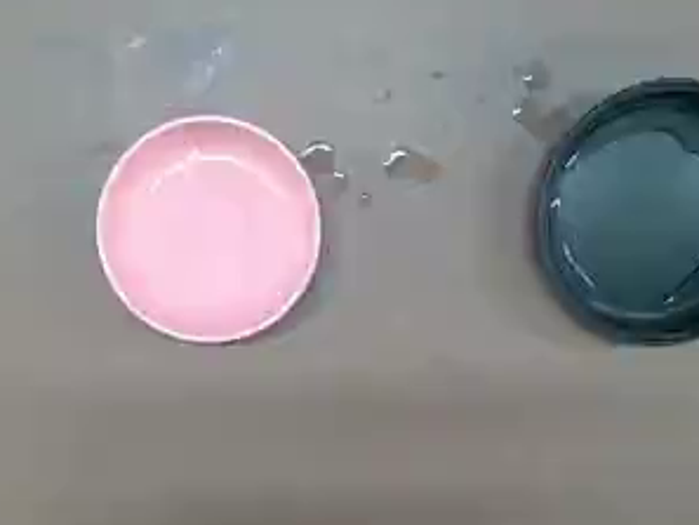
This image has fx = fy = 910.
In the real scene, the point at (591, 281) and the point at (238, 165) are separated by 0.244 metres, point to point.
From the lens, the point at (591, 281) is about 0.622 metres away.
Along the camera's viewing axis, the point at (45, 441) is 0.603 metres out.
Judging by eye, the point at (83, 483) is 0.606 metres from the camera.
The distance separating the point at (60, 234) and the point at (45, 441) is roughly 0.143 metres.
The point at (591, 64) appears at a camera distance of 0.616 metres.
From where the picture was taken, the point at (238, 165) is about 0.584 metres away.
Judging by eye, the point at (60, 234) is 0.596 metres from the camera.
